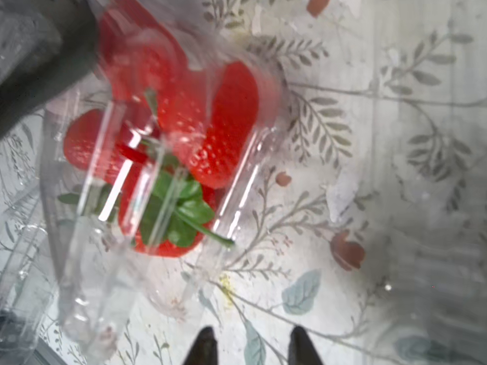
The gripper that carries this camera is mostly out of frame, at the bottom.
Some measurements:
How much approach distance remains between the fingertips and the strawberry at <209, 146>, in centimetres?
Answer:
About 3.0 cm, forward only.
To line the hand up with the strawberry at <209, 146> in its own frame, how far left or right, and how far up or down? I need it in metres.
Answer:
Shift 0.015 m left and 0.044 m up.
